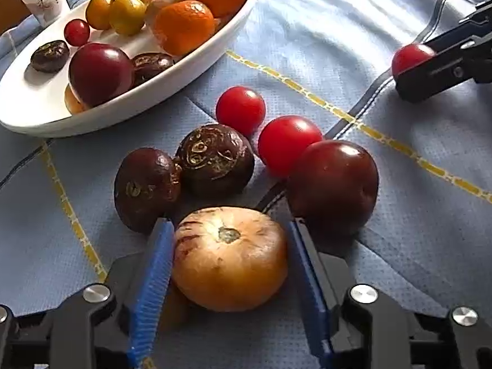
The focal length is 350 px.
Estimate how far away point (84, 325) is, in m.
0.064
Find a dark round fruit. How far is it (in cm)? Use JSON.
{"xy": [147, 180], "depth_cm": 16.1}
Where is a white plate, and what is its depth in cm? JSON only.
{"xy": [29, 104], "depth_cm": 27.5}
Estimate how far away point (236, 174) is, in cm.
16.5
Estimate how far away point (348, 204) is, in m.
0.123
